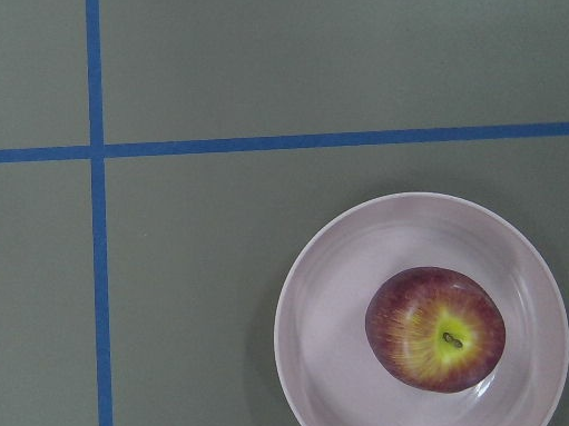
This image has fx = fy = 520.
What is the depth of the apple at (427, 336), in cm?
31.0
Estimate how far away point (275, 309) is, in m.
0.378
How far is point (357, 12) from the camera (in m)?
0.394
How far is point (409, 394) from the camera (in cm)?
36.9
